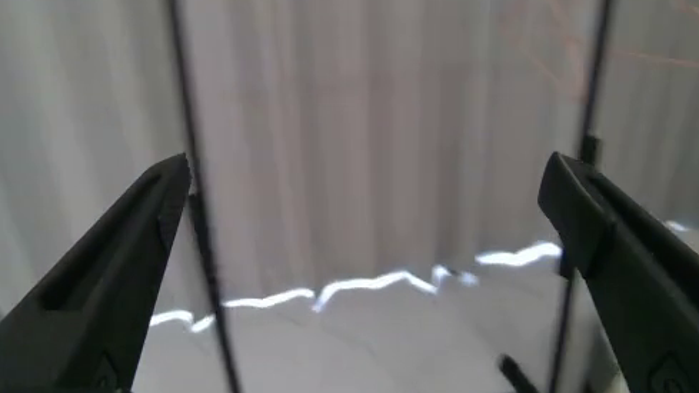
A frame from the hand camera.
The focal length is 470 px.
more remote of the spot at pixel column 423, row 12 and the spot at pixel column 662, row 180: spot at pixel column 662, row 180
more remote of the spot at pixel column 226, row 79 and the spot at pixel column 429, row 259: spot at pixel column 429, row 259
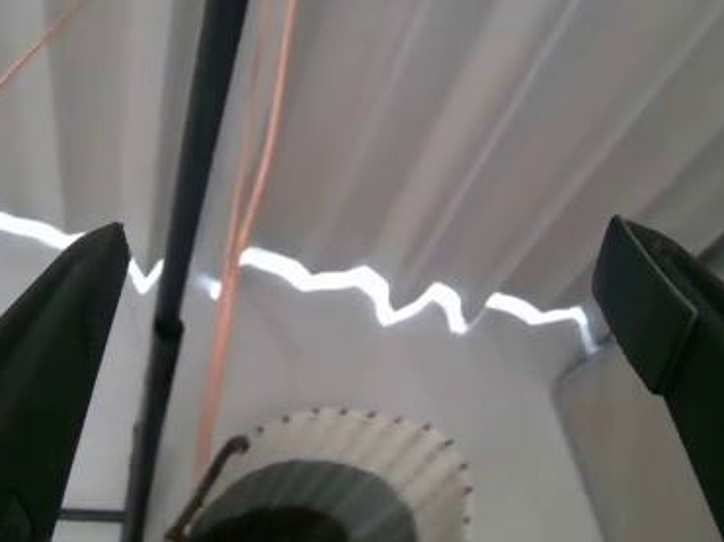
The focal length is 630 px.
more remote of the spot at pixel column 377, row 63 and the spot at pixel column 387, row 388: spot at pixel column 387, row 388
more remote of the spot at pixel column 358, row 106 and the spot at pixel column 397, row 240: spot at pixel column 397, row 240
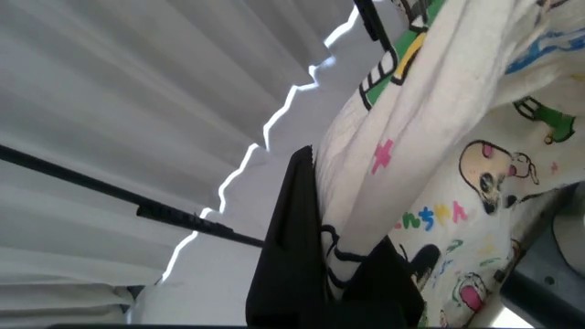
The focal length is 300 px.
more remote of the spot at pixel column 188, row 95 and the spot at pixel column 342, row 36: spot at pixel column 342, row 36
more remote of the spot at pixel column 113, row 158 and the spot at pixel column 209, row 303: spot at pixel column 209, row 303
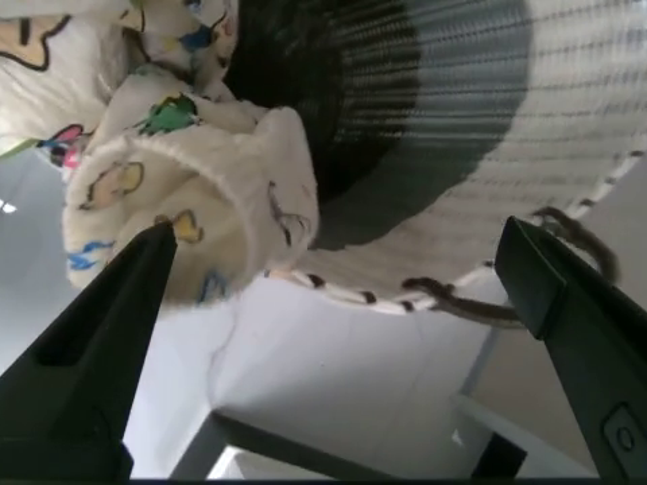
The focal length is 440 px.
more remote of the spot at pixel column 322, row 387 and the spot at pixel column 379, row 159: spot at pixel column 322, row 387
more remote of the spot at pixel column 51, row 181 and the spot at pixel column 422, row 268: spot at pixel column 51, row 181
